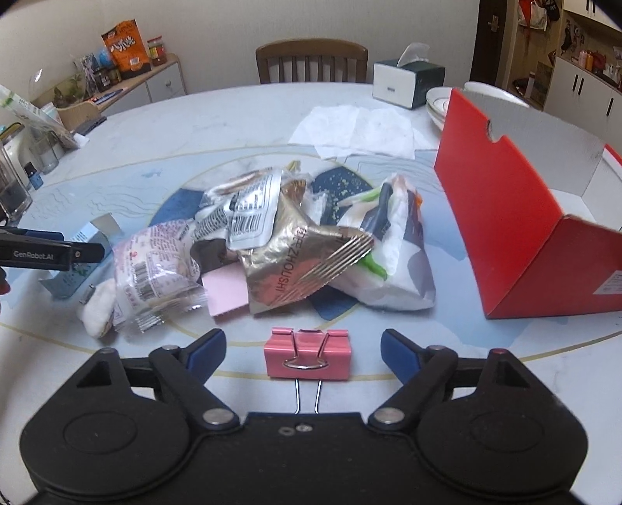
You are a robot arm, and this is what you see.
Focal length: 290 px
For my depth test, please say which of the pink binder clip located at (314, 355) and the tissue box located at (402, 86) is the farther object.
tissue box
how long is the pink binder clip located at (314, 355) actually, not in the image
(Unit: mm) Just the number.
49
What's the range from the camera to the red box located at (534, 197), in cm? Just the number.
13
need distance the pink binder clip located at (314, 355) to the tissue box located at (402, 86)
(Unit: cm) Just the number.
47
